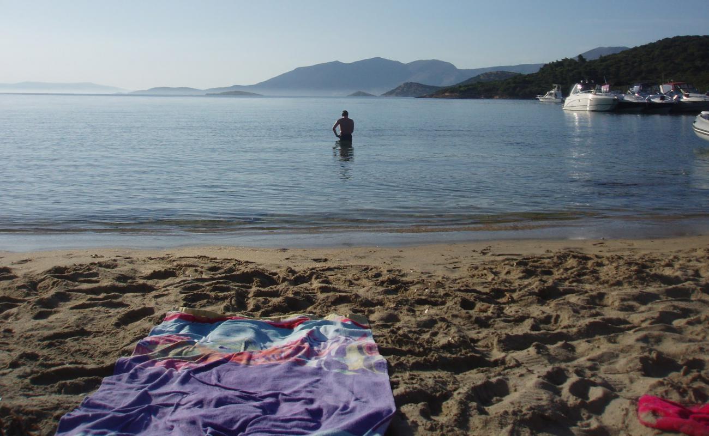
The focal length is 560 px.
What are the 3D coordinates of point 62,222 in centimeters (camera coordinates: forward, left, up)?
(954, 499, -8)

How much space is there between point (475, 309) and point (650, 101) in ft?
167

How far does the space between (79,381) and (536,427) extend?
9.31 feet

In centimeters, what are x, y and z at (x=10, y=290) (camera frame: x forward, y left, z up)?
(514, 317, -67)

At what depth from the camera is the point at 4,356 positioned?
383 cm

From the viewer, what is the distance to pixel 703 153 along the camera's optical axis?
2078 centimetres

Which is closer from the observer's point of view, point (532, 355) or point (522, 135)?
point (532, 355)

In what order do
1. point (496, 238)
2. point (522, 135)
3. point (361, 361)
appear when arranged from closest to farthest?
point (361, 361) < point (496, 238) < point (522, 135)

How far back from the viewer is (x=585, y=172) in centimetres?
1603

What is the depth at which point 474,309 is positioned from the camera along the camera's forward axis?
16.3 ft

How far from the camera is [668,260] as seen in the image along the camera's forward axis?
21.8 feet

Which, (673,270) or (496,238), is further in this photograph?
(496,238)

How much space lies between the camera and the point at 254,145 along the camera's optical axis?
23.7 m

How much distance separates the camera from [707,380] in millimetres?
3680

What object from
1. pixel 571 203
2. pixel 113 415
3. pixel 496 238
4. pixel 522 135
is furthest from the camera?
pixel 522 135

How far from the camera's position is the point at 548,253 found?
283 inches

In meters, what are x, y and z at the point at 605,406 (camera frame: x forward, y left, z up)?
(3.41, -1.53, -1.15)

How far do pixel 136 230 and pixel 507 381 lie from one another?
7.09 m

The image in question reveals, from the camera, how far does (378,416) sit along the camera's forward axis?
10.5 ft

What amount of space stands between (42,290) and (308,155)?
49.9 ft

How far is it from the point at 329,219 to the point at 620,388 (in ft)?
22.2

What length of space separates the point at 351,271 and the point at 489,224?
4.19m

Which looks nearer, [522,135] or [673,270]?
[673,270]
